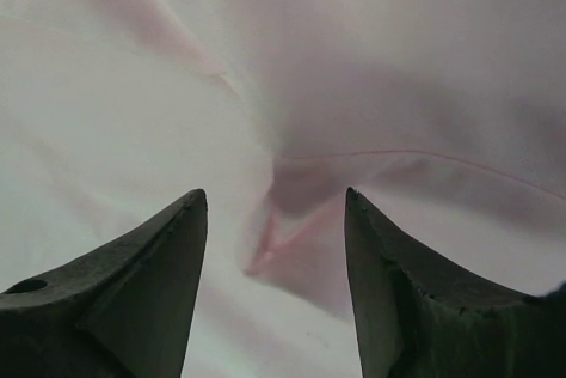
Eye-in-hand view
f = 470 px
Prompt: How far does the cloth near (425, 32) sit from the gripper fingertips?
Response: 7.1 centimetres.

